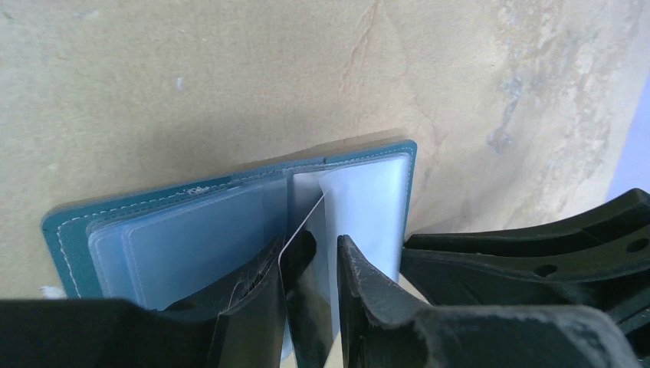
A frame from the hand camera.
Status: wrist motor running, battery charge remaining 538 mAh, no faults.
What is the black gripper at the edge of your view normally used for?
Grasping and holding objects

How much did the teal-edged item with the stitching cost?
Can't tell from the photo

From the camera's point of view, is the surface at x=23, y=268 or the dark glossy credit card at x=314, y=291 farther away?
dark glossy credit card at x=314, y=291

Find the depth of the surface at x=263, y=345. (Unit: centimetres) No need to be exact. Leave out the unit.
9

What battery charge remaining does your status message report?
538 mAh

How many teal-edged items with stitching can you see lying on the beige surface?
One

